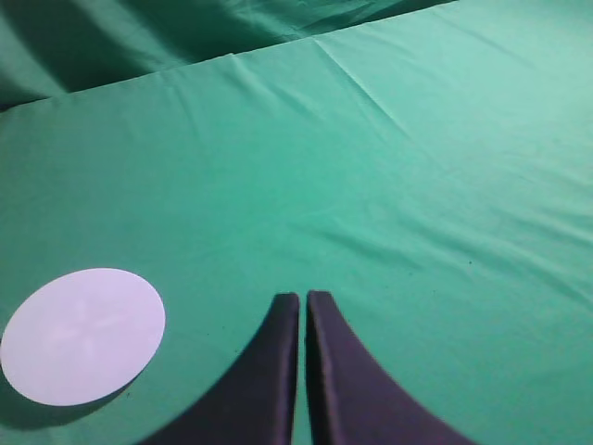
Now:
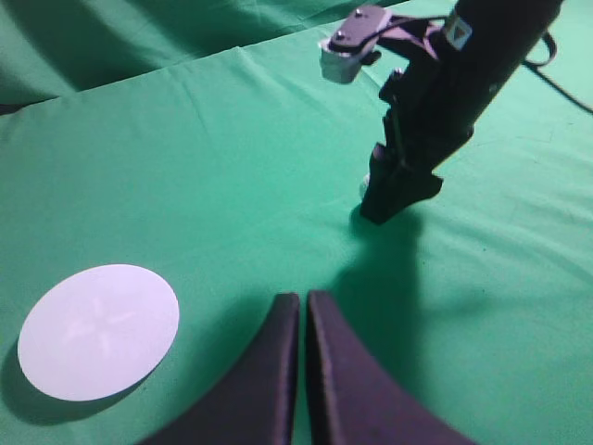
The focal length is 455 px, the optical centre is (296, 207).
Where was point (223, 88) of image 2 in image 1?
[216, 94]
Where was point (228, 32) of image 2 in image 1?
[222, 39]
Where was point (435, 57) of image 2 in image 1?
moved
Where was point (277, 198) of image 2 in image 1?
[267, 206]
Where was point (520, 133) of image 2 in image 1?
[507, 149]
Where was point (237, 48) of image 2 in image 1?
[231, 55]
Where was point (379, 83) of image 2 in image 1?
[371, 96]
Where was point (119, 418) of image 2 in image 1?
[101, 424]
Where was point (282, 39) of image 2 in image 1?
[275, 47]
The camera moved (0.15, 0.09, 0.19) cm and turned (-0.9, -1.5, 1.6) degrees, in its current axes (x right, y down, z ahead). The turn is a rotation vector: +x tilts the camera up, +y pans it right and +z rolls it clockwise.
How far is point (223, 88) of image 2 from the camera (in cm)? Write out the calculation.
Same point in image 1: (216, 94)
Lens distortion: small
Corrected for the turn = (216, 94) rotated by (0.9, 1.5, -1.6) degrees = (225, 89)
Disparity in x = 225 - 223 = 2 px, too small to triangulate
Depth by eye ≈ 61.5 cm
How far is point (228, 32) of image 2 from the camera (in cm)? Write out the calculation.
Same point in image 1: (222, 39)
Lens distortion: small
Corrected for the turn = (222, 39) rotated by (0.9, 1.5, -1.6) degrees = (229, 34)
Disparity in y = 34 - 32 = 2 px, too small to triangulate
Depth by eye ≈ 70.6 cm
